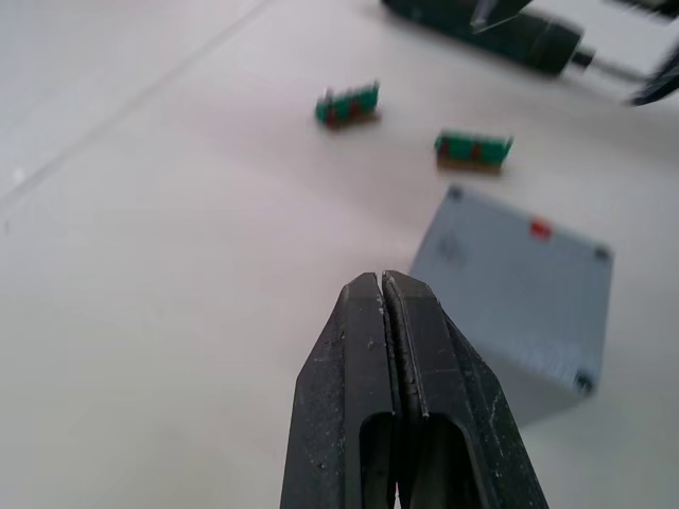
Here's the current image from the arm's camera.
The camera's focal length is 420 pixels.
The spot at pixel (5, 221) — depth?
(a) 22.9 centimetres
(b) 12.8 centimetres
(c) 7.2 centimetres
(a) 22.9 centimetres
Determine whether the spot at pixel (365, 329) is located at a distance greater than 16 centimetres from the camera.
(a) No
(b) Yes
(a) No
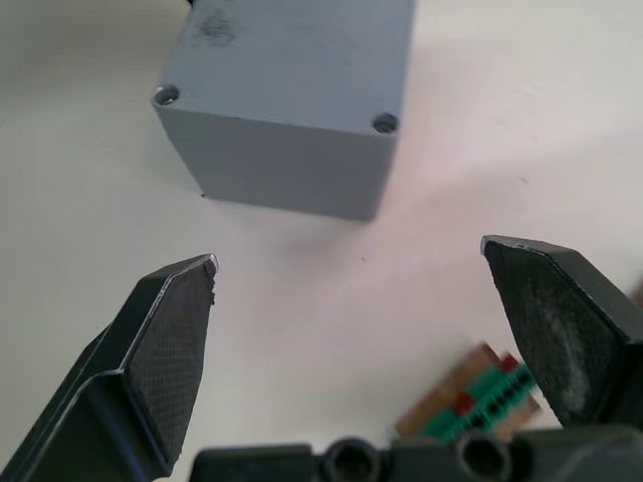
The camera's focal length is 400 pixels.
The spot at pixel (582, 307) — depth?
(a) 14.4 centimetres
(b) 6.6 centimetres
(b) 6.6 centimetres
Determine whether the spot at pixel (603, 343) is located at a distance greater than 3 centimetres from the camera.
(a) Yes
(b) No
(a) Yes
